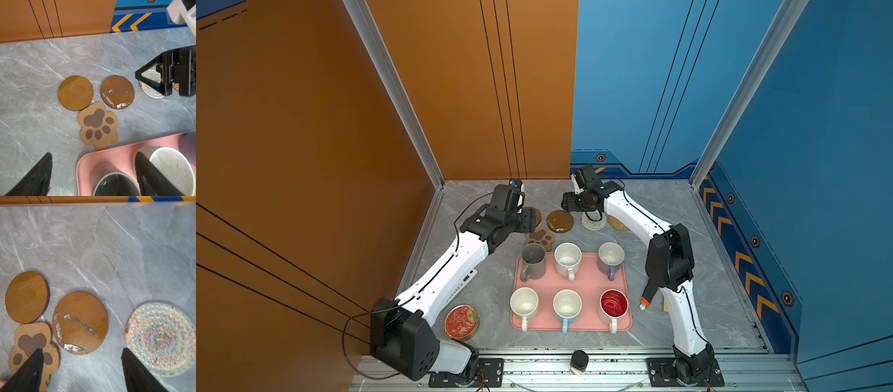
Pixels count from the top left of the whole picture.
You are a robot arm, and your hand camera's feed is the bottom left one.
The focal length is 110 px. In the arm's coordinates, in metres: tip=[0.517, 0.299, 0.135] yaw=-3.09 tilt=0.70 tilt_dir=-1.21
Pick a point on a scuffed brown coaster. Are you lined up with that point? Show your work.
Scuffed brown coaster: pixel (80, 315)
Where the gripper would land if it went straight down: (98, 333)
Error right in the picture ≈ -0.034 m
Error up in the picture ≈ 0.030 m
Picture right, in the arm's axes = (cos(yaw), sin(yaw)) = (cos(-3.09), sin(-3.09)) = (-0.999, -0.052)
Picture up, in the arm's axes = (-sin(yaw), cos(yaw)) = (0.052, -0.999)
Move = error right × picture right + error up × picture up = -0.034 × (-0.999, -0.052) + 0.030 × (0.052, -0.999) = (0.036, -0.028) m
Goal = tip + move = (0.517, 0.299) + (0.036, -0.028) = (0.553, 0.271) m
Distance to move = √(0.036² + (-0.028)²) = 0.046 m
Lined up (within 0.02 m)? 0.046 ≥ 0.02, so no
